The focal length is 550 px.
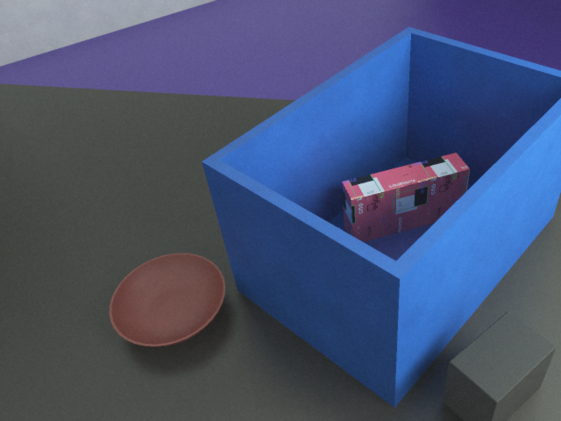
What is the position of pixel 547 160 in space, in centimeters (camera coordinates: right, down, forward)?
(30.8, -5.8, 62.4)

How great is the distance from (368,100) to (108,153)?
51.1 centimetres

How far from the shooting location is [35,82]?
2.64 metres

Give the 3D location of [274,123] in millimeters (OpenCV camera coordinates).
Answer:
(-6, -100, 637)

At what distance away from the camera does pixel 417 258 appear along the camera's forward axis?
464 mm

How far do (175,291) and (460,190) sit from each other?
16.36 inches

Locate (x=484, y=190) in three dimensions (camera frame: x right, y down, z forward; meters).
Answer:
(0.193, -0.019, 0.514)

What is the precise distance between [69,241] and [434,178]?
1.804 feet

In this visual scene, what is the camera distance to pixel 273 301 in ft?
2.22

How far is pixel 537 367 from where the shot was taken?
21.00 inches

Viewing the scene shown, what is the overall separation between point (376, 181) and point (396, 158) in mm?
164

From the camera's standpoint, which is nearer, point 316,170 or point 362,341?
point 362,341

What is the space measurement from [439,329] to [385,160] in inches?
13.28

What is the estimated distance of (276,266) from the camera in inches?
24.13

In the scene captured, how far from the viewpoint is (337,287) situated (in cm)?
53.8

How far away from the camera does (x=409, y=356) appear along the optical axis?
22.06 inches

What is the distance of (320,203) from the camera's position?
2.556ft

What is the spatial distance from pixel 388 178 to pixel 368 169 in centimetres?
9.9

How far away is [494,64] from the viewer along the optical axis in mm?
692
